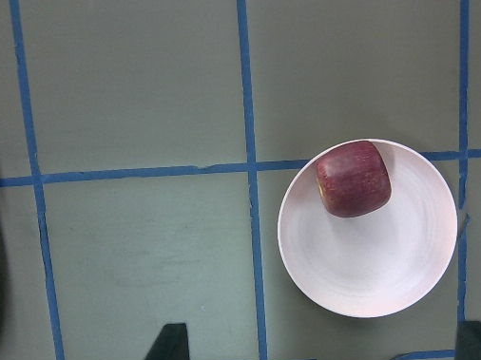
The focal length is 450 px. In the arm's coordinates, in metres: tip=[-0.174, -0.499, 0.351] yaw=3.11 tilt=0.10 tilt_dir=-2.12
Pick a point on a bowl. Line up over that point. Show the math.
Bowl: at (364, 266)
Going straight down, the gripper lands at: (291, 225)
Gap right in the picture ≈ 0.085 m
Gap up in the picture ≈ -0.050 m
Picture right, in the arm's axes = (cos(yaw), sin(yaw)) = (cos(3.11), sin(3.11)) = (-1.000, 0.032)
Picture up, in the arm's axes = (-sin(yaw), cos(yaw)) = (-0.032, -1.000)
Move = gap right × picture right + gap up × picture up = 0.085 × (-1.000, 0.032) + (-0.050) × (-0.032, -1.000) = (-0.083, 0.053) m
Goal = tip + move = (-0.174, -0.499) + (-0.083, 0.053) = (-0.257, -0.446) m
Length of the move = √((-0.083)² + 0.053²) = 0.098 m
Lined up before the move (within 0.02 m)? 0.098 ≥ 0.02, so no
